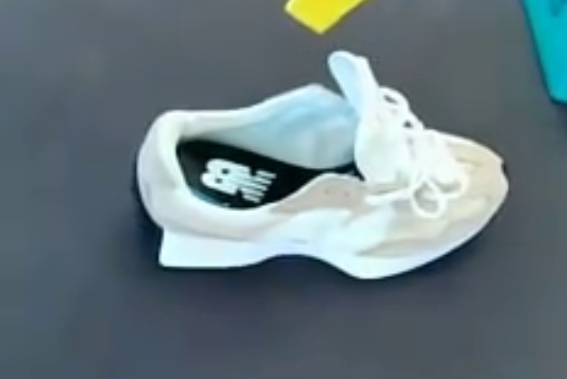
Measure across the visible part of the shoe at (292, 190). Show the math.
Physical span: about 22.4 cm
Edge pixels: (162, 237), (447, 135)
Apparent span = sqrt((447 - 162)^2 + (237 - 135)^2) = 303 px
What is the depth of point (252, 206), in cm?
35.0
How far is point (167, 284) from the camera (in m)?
0.38
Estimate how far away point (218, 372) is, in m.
0.36
